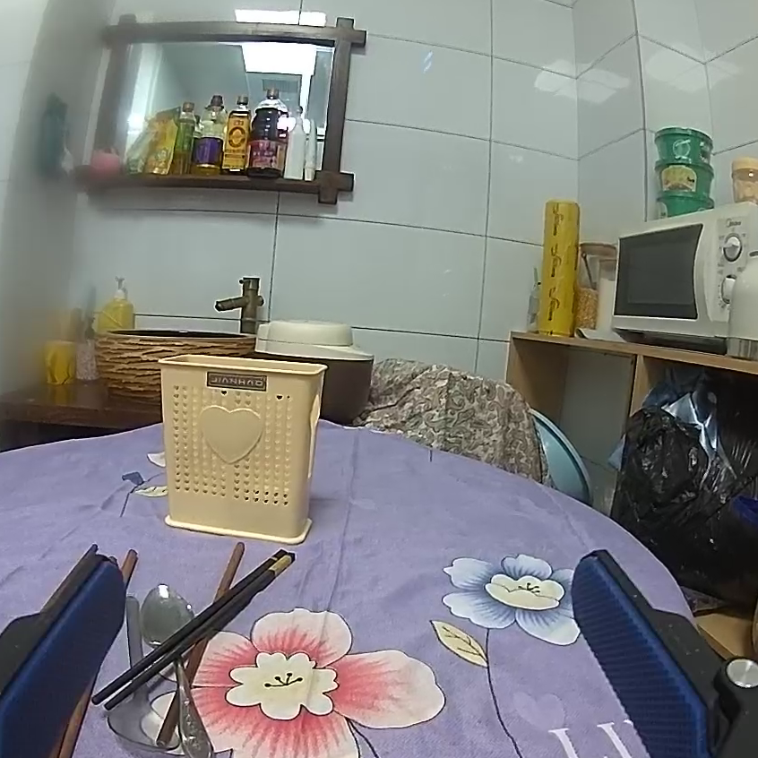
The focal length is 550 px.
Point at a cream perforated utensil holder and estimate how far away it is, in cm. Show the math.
Location: (240, 421)
Endpoints: (165, 442), (313, 454)
Span in the image = √((313 − 165)² + (454 − 442)²) = 148 px
Real span ≈ 13.2 cm
Depth = focal length × real span ÷ span in the image = 550 × 13.2 ÷ 148 = 49.1 cm
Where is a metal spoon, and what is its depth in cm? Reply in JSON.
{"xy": [166, 611], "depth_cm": 31.9}
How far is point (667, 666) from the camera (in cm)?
7.0
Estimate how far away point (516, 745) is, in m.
0.23
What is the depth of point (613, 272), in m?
1.18
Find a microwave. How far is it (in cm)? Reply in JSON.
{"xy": [678, 267], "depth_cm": 91.1}
